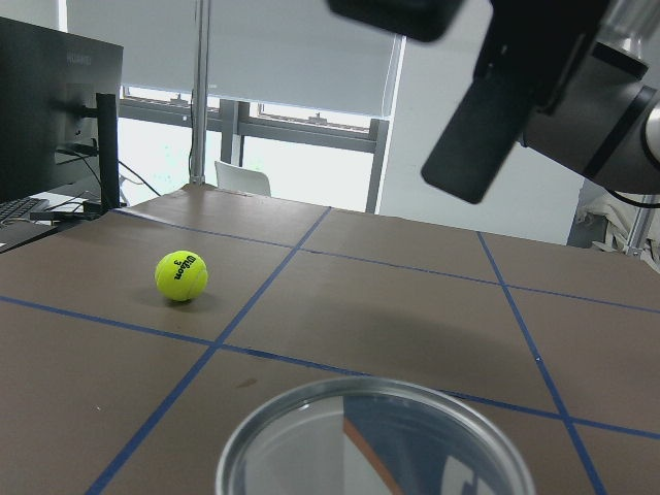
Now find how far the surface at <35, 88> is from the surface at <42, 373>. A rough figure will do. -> 63 centimetres.
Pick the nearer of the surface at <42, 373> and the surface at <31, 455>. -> The surface at <31, 455>.
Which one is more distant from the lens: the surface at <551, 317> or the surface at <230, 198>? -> The surface at <230, 198>.
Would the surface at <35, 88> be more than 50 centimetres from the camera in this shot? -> Yes.
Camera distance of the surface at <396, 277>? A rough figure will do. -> 86 centimetres.
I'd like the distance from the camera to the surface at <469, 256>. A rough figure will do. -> 104 centimetres.
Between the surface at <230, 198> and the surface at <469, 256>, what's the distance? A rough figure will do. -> 62 centimetres.
